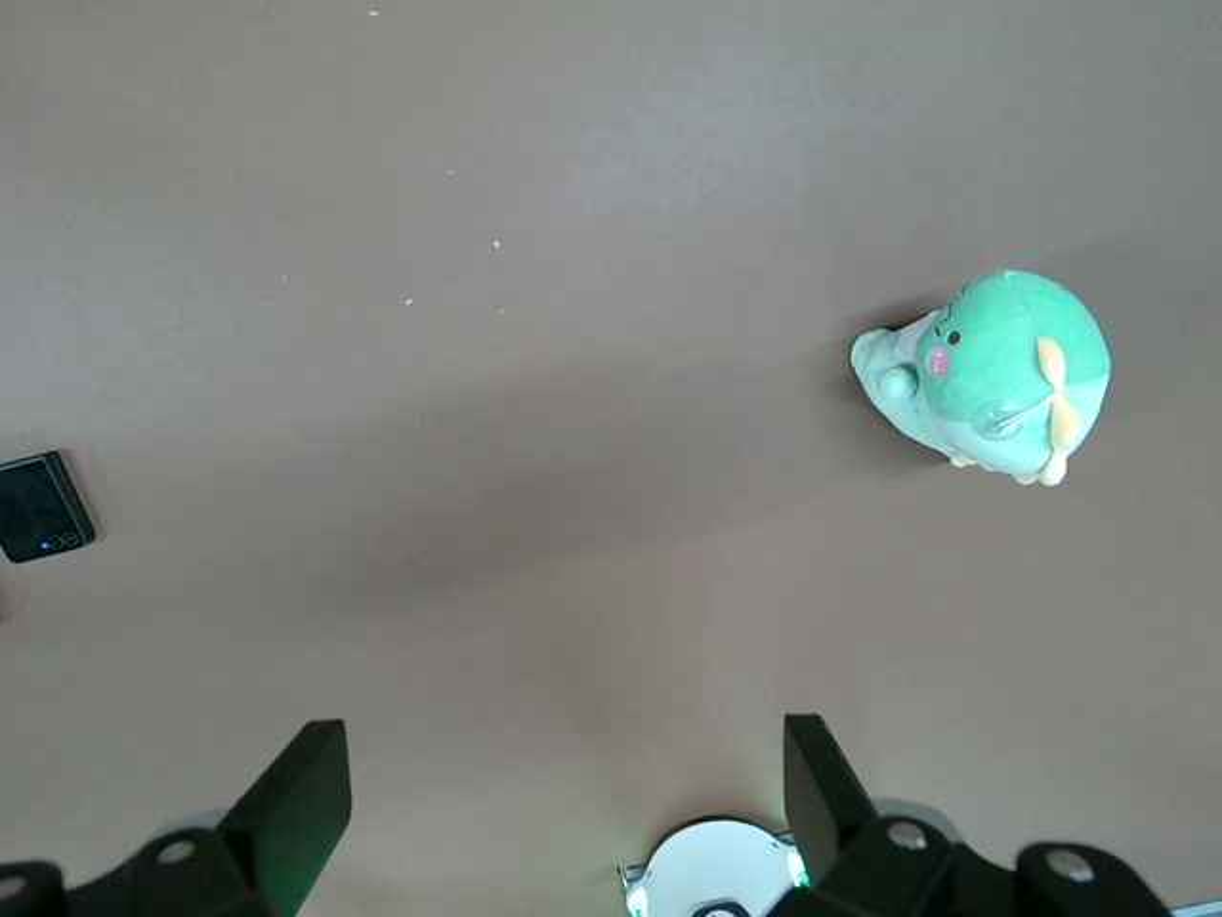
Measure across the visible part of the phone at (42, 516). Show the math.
Physical span ~ 8.7 cm
Edge pixels: (28, 456), (51, 555)
Span in pixels = sqrt((51 - 28)**2 + (555 - 456)**2) = 102 px
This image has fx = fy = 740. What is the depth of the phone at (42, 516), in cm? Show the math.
Depth = focal length * physical span / span in pixels = 740 * 8.7 / 102 = 63.1 cm
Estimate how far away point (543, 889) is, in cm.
74.1
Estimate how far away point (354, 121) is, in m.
0.54
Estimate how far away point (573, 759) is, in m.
0.70
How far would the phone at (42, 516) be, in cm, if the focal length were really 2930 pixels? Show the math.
Depth = focal length * physical span / span in pixels = 2930 * 8.7 / 102 = 249.9 cm
